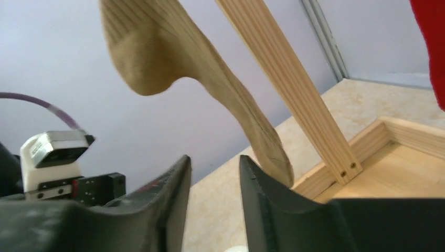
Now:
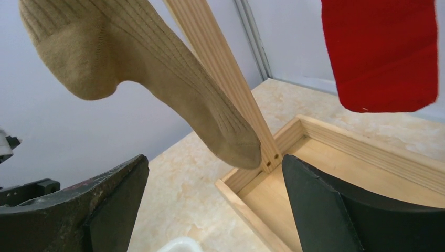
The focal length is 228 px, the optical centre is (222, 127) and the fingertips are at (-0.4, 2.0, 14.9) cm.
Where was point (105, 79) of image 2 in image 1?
[156, 78]
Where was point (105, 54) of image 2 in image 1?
[154, 56]
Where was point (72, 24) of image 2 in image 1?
[130, 33]
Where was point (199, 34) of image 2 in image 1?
[255, 34]
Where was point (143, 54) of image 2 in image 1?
[189, 53]
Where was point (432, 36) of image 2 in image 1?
out of view
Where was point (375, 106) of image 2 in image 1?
out of view
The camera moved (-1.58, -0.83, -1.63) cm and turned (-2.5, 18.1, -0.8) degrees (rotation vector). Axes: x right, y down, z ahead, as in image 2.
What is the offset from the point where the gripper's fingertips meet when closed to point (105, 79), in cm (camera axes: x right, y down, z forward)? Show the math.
Match in image 1: (156, 78)
Lens distortion: small
Corrected for the turn = (156, 78) rotated by (2.5, -18.1, 0.8) degrees = (66, 57)
Disparity in x = 66 − 105 = -39 px
Pixels from centre = 66 − 222 = -156 px
Depth = (focal length × move right − pixels from centre × move ahead) ÷ disparity = (228 × (-1.58) − (-156) × (-1.63)) ÷ (-39) = (-360.24 − 254.28) ÷ (-39) = -614.52 ÷ (-39) = 15.8 cm
Right of the camera ≈ -8.3 cm
Down from the camera ≈ -3.4 cm
Offset = (right, down, depth) − fingertips = (-8.3, -3.4, 15.8) − (-0.4, 2.0, 14.9) = (-7.9, -5.4, 0.9) cm
Between the fingers? no
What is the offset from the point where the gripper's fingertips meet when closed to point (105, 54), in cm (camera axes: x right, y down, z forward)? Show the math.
Match in image 1: (154, 56)
Lens distortion: small
Corrected for the turn = (154, 56) rotated by (2.5, -18.1, 0.8) degrees = (63, 30)
Disparity in x = 63 − 105 = -42 px
Pixels from centre = 63 − 222 = -159 px
Depth = (focal length × move right − pixels from centre × move ahead) ÷ disparity = (228 × (-1.58) − (-159) × (-1.63)) ÷ (-42) = (-360.24 − 259.17) ÷ (-42) = -619.41 ÷ (-42) = 14.7 cm
Right of the camera ≈ -7.7 cm
Down from the camera ≈ -4.7 cm
Offset = (right, down, depth) − fingertips = (-7.7, -4.7, 14.7) − (-0.4, 2.0, 14.9) = (-7.3, -6.7, -0.2) cm
Between the fingers? no
